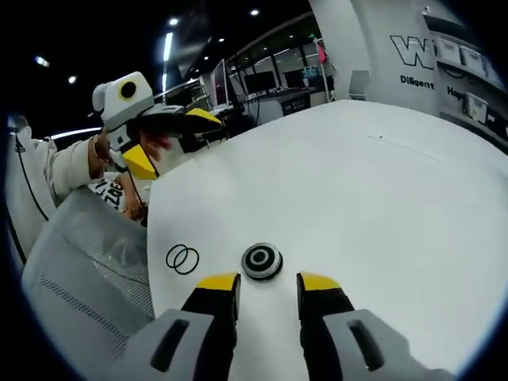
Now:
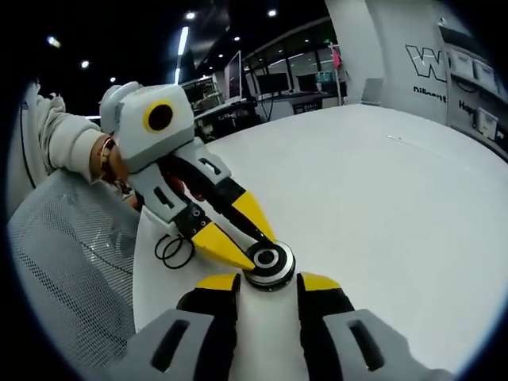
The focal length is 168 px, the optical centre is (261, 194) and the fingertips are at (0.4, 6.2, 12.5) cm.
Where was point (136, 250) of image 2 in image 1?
[149, 261]
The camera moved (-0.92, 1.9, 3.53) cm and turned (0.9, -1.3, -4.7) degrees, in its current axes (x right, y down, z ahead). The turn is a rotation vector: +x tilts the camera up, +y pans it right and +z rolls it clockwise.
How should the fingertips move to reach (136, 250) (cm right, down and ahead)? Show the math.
In image 1: (149, 261)
Lens distortion: noticeable, but triangulation still works here
Without the rotation = (149, 261) rotated by (-0.9, 1.3, 4.7) degrees = (149, 254)
Shift in x = 149 - 136 = 13 px
Pixels from centre = 149 - 261 = -112 px
Depth = (focal length · move right - pixels from centre · move ahead) / shift = (168 · (-0.92) - (-112) · 3.53) / 13 = (-154.56 - (-395.36)) / 13 = 240.8 / 13 = 18.5 cm
Right of the camera ≈ -18.0 cm
Down from the camera ≈ 8.0 cm
Offset = (right, down, depth) - fingertips = (-18.0, 8.0, 18.5) - (0.4, 6.2, 12.5) = (-18.4, 1.8, 6.0) cm
Would the fingertips close on that exact spot? no
